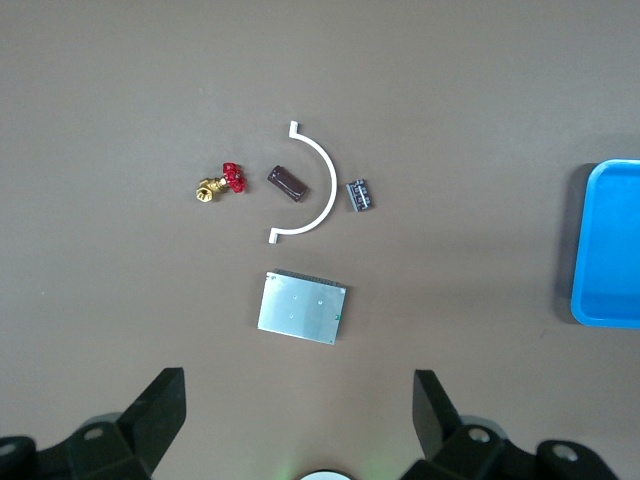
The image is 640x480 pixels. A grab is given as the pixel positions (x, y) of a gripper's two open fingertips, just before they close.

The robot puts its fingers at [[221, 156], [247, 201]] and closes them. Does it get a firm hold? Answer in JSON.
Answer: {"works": true}

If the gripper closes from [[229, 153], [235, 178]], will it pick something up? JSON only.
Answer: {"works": false, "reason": "finger_hits_object"}

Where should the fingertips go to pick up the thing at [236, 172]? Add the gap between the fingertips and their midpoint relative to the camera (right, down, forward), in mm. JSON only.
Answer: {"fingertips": [[223, 155], [246, 202]], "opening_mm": 84, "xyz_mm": [-143, -106, 630]}

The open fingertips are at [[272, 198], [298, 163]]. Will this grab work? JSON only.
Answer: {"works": true}

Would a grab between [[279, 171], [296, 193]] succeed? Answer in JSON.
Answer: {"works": false, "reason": "too_narrow"}

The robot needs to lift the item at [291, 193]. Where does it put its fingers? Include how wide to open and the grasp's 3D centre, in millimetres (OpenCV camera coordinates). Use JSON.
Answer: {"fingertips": [[279, 195], [298, 171]], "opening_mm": 49, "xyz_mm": [-56, -99, 636]}

